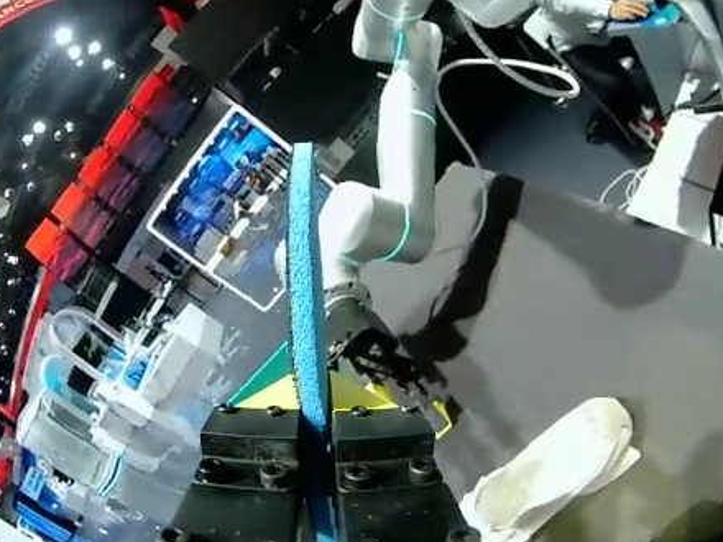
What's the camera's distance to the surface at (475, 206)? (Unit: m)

0.775 m

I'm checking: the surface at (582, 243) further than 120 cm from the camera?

nope

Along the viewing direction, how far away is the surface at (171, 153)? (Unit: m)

5.081 m

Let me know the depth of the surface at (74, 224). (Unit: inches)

182.2 in

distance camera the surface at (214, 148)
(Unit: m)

5.160 m

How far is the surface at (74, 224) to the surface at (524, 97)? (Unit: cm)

686.5 cm

